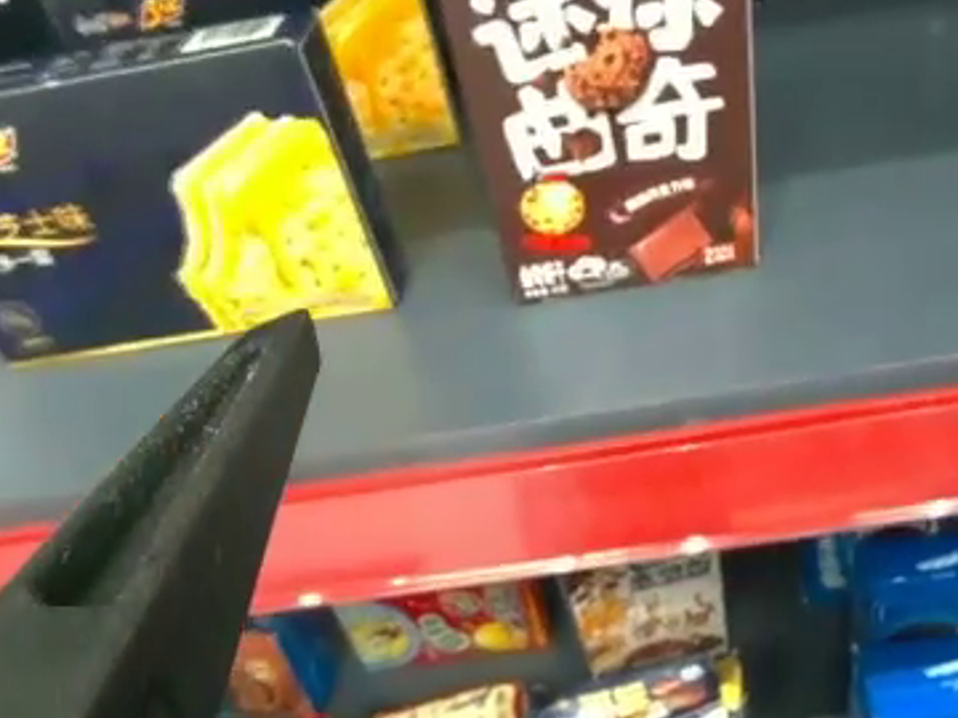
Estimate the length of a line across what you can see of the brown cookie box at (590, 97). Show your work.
Actual span ≈ 8.8 cm
Edges: (462, 102), (752, 93)
Apparent span = √((752 - 462)² + (102 - 93)²) = 290 px
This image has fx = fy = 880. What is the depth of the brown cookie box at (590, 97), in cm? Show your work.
Distance from the camera = focal length × actual span / apparent span = 880 × 8.8 / 290 = 26.7 cm
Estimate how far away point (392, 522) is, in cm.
27.3
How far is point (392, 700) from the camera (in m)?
0.633
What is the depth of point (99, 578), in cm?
7.8
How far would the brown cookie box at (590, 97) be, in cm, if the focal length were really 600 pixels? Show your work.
Distance from the camera = focal length × actual span / apparent span = 600 × 8.8 / 290 = 18.2 cm
